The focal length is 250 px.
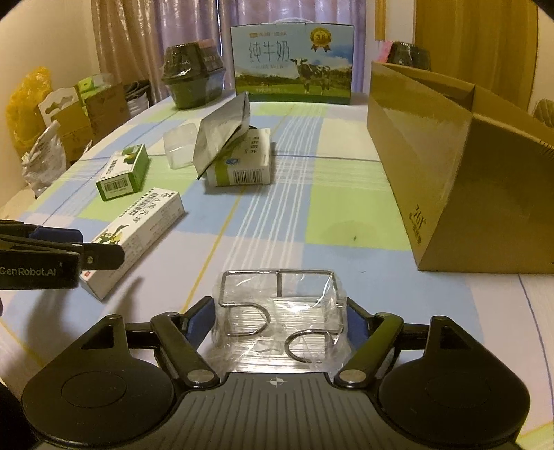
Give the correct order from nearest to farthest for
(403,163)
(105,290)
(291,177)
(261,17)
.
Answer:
(105,290) → (403,163) → (291,177) → (261,17)

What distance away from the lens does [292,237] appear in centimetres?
22.3

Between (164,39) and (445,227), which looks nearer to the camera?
(445,227)

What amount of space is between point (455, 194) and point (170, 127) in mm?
518

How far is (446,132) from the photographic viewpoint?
132 mm

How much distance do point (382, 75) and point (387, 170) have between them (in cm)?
13.4

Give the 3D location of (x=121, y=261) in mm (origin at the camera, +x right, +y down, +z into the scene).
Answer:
(-113, 16, 165)

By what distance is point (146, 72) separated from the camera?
1288mm

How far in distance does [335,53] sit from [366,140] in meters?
0.249

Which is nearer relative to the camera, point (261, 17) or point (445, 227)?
point (445, 227)

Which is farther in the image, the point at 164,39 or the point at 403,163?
the point at 164,39

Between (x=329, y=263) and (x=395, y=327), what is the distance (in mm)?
121

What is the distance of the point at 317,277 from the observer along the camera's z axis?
134 mm

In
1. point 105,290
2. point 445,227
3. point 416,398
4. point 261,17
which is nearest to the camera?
point 416,398

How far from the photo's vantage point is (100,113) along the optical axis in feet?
3.051

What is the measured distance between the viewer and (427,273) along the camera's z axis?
185 mm

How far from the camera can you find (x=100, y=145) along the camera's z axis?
45.7 cm

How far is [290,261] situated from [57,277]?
0.535ft

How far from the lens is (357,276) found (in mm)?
189

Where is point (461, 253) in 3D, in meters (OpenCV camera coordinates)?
(0.146, 0.011, 0.167)

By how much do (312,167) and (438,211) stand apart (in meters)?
0.191

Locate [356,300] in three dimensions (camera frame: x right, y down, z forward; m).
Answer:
(0.056, 0.043, 0.173)

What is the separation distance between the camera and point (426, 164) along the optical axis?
17.3 cm
